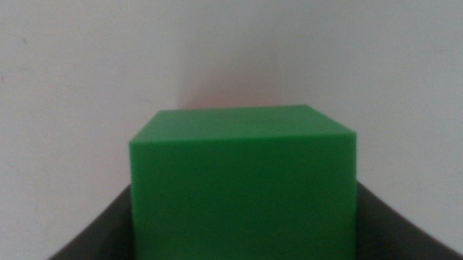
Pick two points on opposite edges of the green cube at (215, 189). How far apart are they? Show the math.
Actual size ≈ 5.5 cm
Edge pixels: (132, 189), (355, 189)
Size in the image = 355 - 132 = 223 px
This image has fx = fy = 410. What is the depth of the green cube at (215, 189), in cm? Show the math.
Distance from the camera = focal length × actual size / size in the image = 410 × 5.5 / 223 = 10.1 cm
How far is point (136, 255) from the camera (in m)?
0.099
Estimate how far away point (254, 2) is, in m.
0.186
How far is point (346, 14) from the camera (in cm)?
18.7
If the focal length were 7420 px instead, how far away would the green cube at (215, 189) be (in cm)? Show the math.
Distance from the camera = focal length × actual size / size in the image = 7420 × 5.5 / 223 = 183.0 cm
